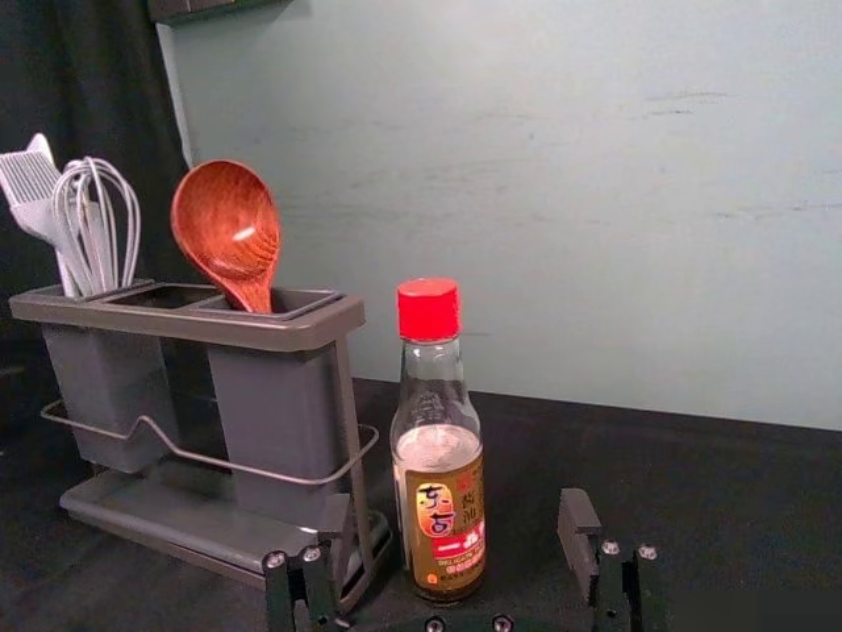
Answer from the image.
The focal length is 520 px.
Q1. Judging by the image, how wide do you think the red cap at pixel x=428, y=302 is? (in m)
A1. 0.028 meters

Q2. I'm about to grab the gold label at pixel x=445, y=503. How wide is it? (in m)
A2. 0.040 meters

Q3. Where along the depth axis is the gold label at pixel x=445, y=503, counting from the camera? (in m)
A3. 0.253 meters

